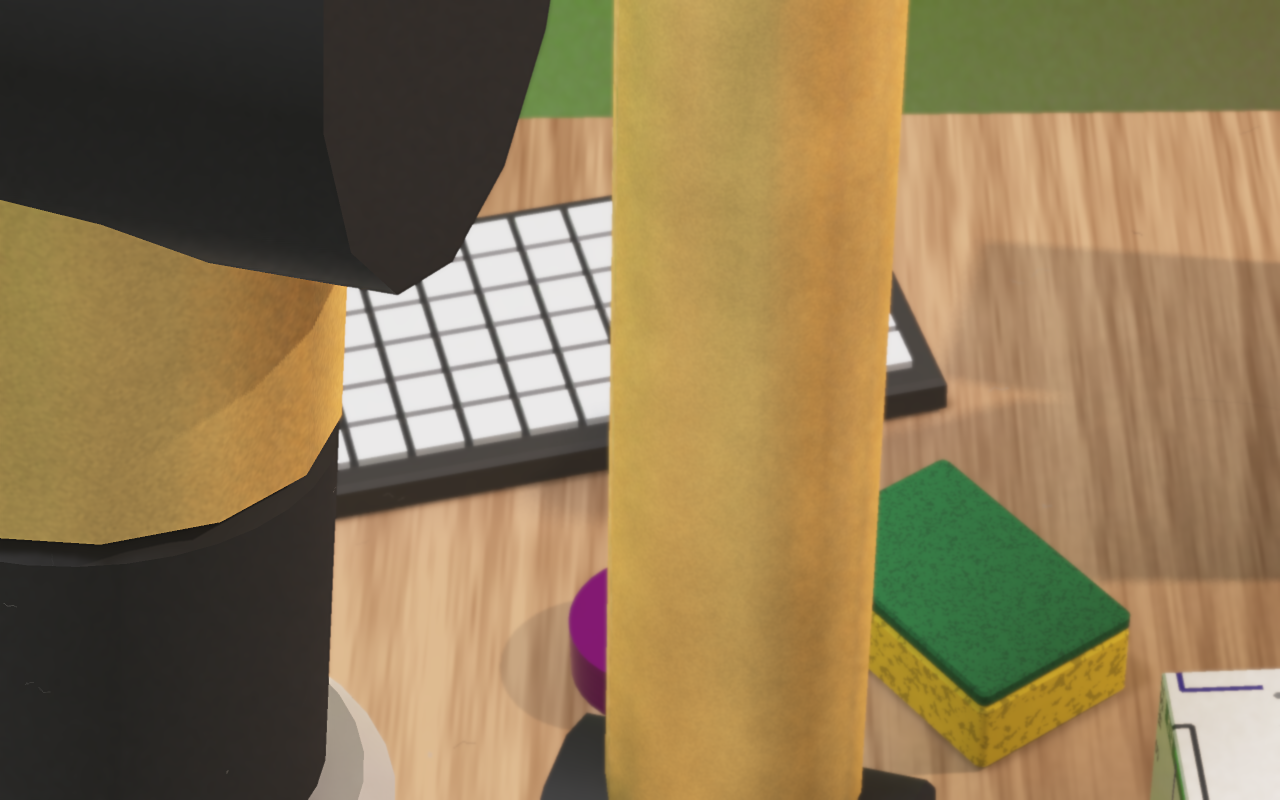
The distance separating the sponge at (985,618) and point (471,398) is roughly 8.0 inches.
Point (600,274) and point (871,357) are 17.2 inches apart.
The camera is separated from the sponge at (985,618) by 43.9 inches.
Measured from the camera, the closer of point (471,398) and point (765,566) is point (765,566).
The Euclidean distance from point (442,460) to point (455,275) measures 3.6 inches.
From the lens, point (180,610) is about 16.8 inches away.
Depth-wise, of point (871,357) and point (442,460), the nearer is point (871,357).
